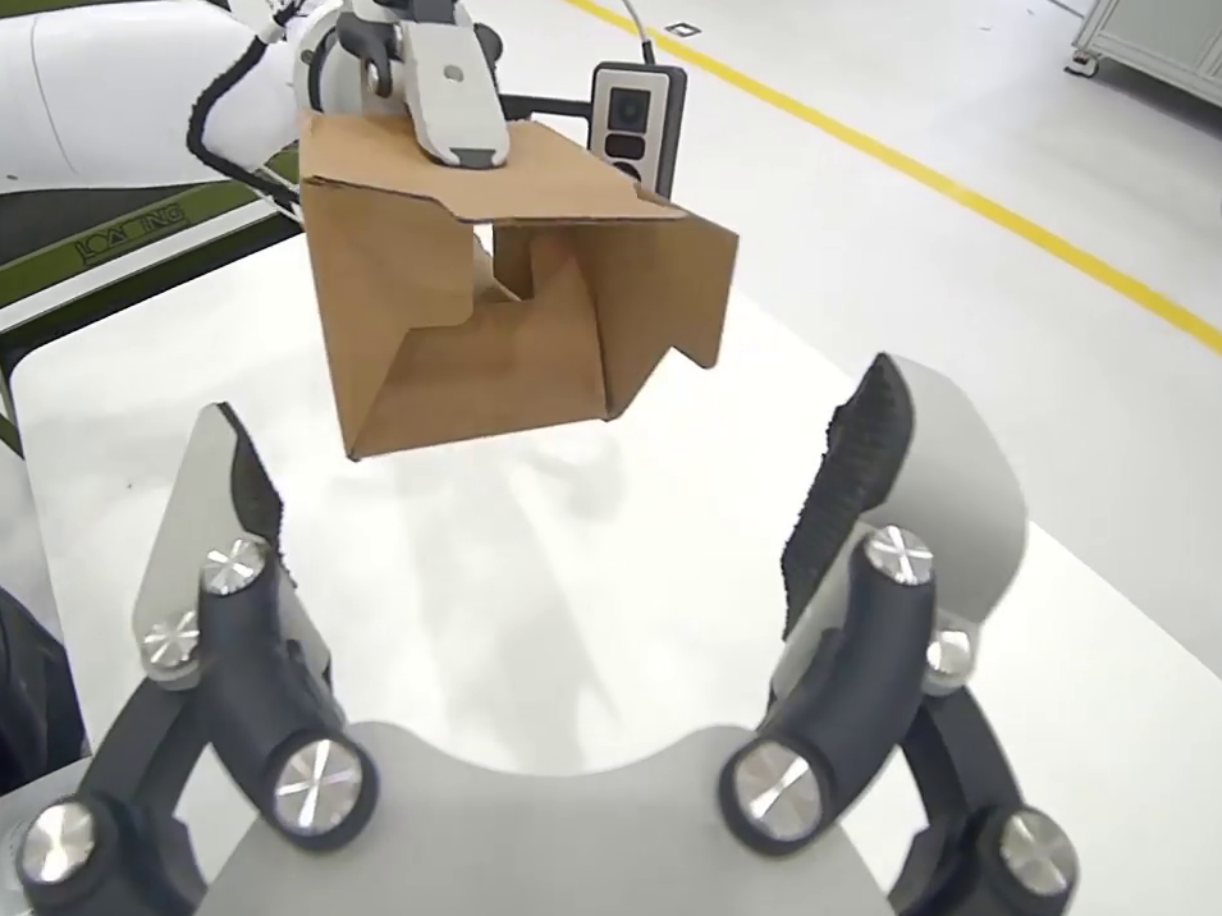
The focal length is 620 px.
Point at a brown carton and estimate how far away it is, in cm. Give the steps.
Location: (383, 204)
Endpoints: (316, 289), (717, 226)
Span in the image = √((717 − 316)² + (289 − 226)²) = 406 px
True span ≈ 9.5 cm
Distance = focal length × true span / span in the image = 620 × 9.5 / 406 = 14.5 cm
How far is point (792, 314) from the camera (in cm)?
143.9
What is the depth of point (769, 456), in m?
0.473
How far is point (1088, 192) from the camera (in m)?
1.757
